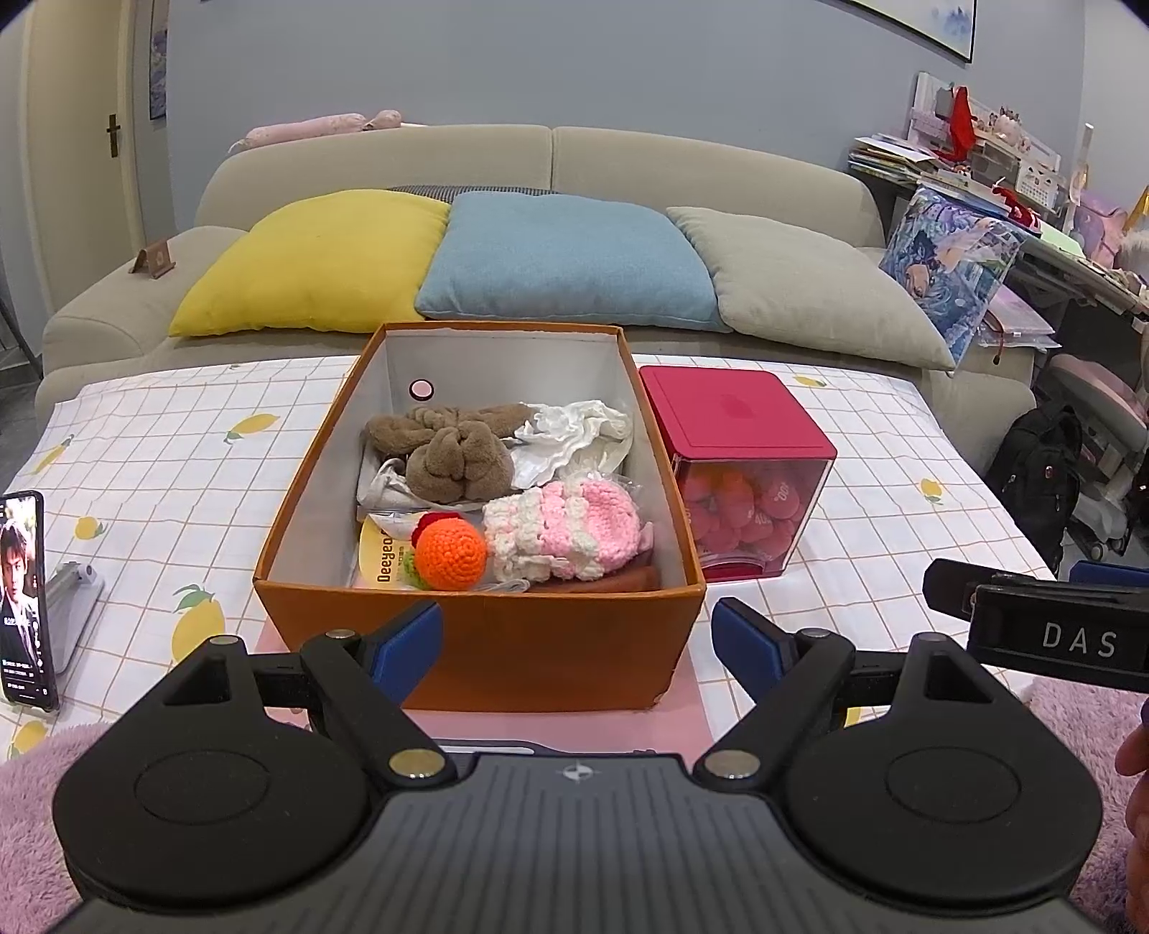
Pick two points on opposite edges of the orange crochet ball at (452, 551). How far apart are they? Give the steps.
Real span ≈ 4.2 cm
Edges: (413, 551), (487, 551)
Apparent span = 487 - 413 = 74 px
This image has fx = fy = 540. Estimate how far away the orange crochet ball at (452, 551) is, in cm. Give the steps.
Distance = focal length × real span / apparent span = 540 × 4.2 / 74 = 30.6 cm
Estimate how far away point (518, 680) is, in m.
0.274
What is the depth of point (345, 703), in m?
0.073
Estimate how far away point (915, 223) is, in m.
0.875
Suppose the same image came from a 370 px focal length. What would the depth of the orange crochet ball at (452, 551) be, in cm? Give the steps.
Distance = focal length × real span / apparent span = 370 × 4.2 / 74 = 21.0 cm
